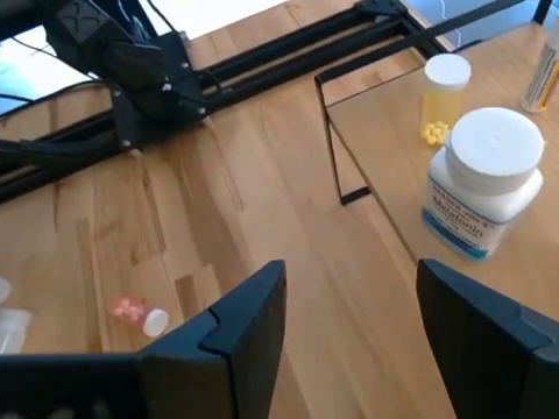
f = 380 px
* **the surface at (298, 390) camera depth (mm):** 342
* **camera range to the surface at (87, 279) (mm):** 453
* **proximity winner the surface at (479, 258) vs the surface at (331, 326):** surface at (479, 258)
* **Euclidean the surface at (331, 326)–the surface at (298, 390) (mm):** 65
